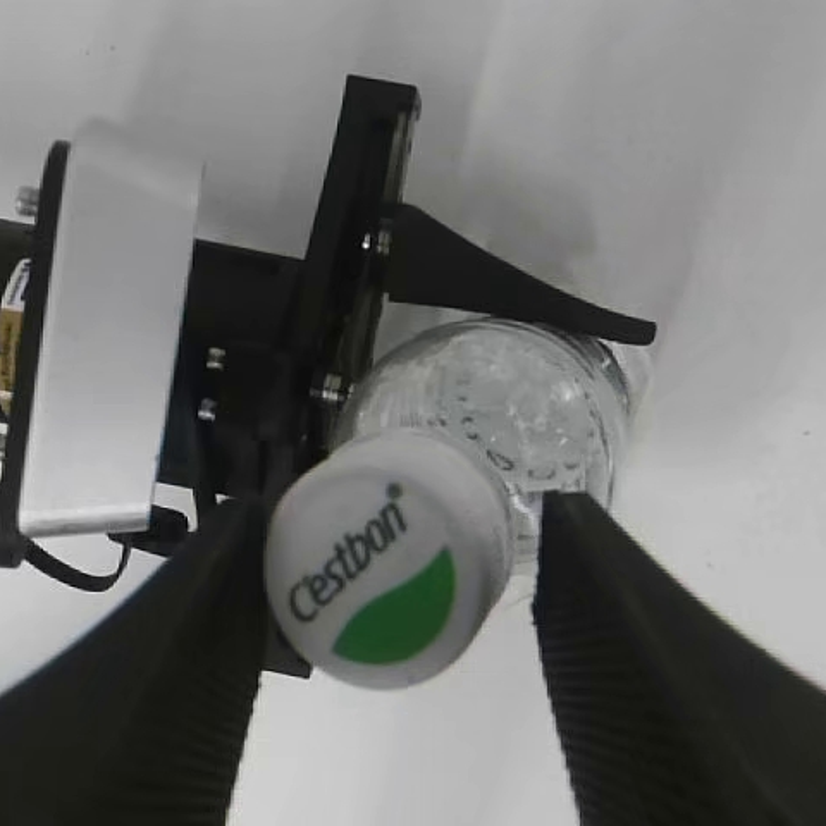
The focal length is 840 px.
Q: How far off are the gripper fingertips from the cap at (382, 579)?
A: ~16 millimetres
